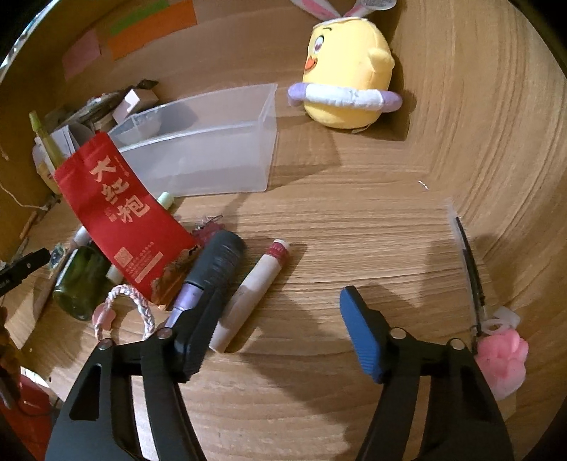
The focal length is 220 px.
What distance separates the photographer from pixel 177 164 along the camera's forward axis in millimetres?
181

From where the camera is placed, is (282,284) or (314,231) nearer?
(282,284)

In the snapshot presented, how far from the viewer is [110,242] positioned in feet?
0.37

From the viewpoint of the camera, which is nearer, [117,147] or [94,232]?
[94,232]

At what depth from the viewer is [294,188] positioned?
0.682 feet

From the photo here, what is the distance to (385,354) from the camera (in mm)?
64

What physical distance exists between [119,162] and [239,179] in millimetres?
110

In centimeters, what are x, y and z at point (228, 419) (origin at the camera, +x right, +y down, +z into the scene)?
(-2.8, 10.2, 8.7)

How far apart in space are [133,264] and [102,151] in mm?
86

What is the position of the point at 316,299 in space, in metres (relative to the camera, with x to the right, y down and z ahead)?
(0.023, 0.041, 0.133)

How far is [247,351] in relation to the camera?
114 mm

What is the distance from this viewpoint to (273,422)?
8.5 cm

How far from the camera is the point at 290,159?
0.24 metres

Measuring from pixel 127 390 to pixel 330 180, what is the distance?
225 mm

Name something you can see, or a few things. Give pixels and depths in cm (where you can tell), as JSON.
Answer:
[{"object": "red packet", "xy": [124, 220], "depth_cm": 12.1}, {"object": "yellow chick plush", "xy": [349, 78], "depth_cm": 19.6}, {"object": "dark green bottle", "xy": [80, 279]}, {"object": "pink charm", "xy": [501, 358]}, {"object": "purple pen", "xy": [186, 301], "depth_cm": 11.4}, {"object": "black pen", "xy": [469, 262]}]

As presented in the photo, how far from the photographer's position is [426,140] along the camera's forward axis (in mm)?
203

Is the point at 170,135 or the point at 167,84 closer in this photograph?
the point at 170,135

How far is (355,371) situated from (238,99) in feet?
1.09
